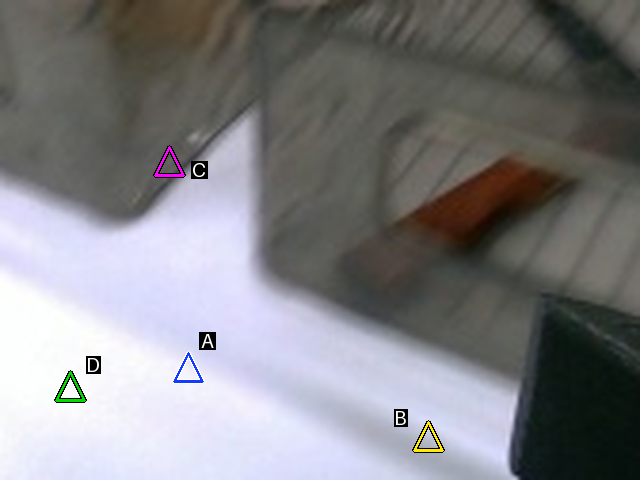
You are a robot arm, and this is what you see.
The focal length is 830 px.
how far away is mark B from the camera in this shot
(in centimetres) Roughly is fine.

18 centimetres

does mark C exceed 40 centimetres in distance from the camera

no

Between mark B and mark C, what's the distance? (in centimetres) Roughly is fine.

11 centimetres

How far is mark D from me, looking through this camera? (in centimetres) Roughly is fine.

19 centimetres

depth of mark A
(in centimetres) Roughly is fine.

19 centimetres

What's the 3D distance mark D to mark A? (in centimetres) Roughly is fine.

3 centimetres

